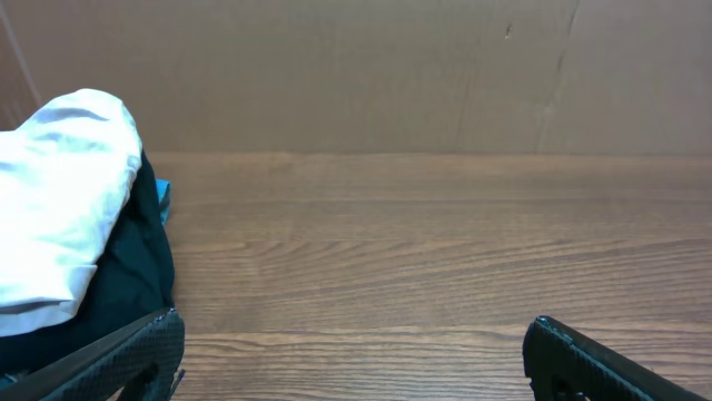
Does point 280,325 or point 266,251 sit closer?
point 280,325

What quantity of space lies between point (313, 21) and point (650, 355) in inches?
21.16

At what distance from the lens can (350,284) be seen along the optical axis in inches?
13.53

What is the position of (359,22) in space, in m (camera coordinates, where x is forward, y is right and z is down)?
(0.524, 0.003, -0.260)

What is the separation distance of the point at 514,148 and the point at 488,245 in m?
0.305

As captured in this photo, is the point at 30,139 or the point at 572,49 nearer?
the point at 30,139

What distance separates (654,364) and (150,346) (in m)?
0.354

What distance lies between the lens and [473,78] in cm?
57.5

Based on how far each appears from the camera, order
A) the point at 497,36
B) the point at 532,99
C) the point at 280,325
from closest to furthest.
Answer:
the point at 280,325
the point at 497,36
the point at 532,99

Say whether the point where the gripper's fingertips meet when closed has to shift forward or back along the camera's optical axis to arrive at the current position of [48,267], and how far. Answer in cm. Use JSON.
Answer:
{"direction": "forward", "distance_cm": 11.5}

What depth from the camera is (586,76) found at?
1.921 ft

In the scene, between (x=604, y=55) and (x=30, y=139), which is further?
(x=604, y=55)

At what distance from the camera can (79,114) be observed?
0.332 m

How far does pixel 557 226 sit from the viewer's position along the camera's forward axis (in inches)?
17.40

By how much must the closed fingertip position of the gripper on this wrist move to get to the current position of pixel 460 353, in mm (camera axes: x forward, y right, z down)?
(186, 81, 85)

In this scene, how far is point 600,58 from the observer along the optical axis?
0.573 metres

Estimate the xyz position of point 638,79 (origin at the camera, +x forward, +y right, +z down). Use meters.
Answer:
(0.593, 0.465, -0.202)

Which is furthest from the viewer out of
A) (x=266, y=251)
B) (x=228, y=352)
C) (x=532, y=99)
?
(x=532, y=99)

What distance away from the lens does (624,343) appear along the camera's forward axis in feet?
0.965

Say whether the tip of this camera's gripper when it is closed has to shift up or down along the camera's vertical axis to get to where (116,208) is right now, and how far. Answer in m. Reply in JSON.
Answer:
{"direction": "up", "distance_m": 0.028}

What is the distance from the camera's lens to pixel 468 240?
413mm

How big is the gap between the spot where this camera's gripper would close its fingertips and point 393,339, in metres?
0.213

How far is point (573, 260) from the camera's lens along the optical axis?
387mm

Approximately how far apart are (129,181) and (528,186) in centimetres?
50.1

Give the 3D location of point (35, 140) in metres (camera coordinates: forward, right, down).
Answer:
(0.289, -0.261, -0.049)

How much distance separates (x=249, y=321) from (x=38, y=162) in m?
0.200

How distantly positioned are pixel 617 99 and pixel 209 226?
2.209 feet
